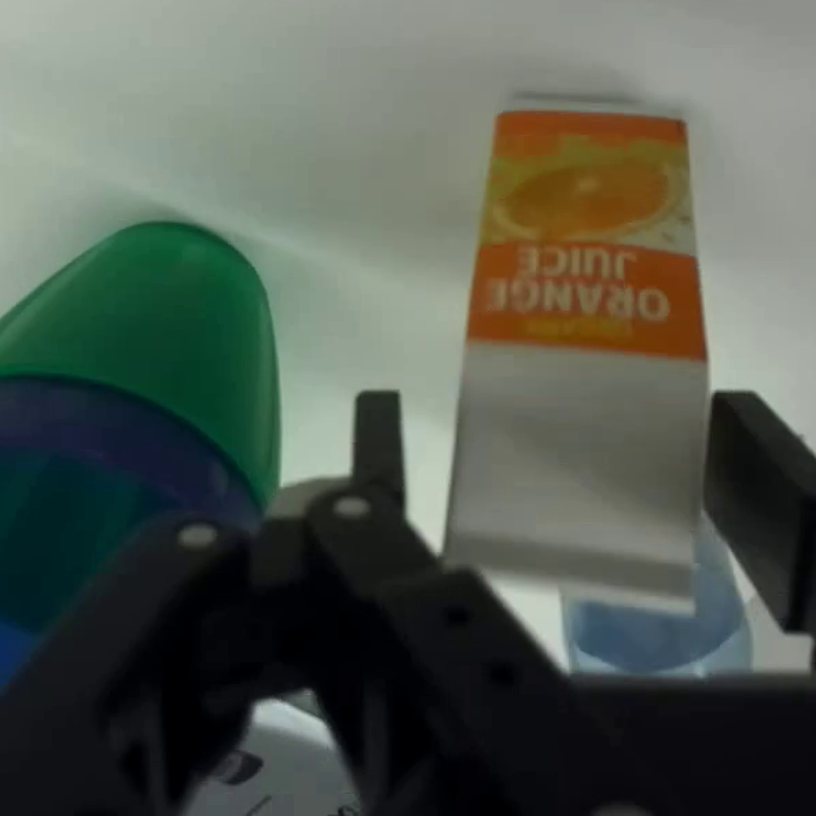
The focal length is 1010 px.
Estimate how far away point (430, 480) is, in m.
0.284
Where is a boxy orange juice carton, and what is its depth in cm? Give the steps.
Location: (583, 401)
Endpoints: (468, 339), (704, 362)
Apparent span = √((704 - 468)² + (362 - 339)²) = 237 px
Real span ≈ 3.7 cm
Distance = focal length × real span / apparent span = 1010 × 3.7 / 237 = 15.8 cm
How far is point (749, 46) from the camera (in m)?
0.208
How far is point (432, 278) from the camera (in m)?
0.248
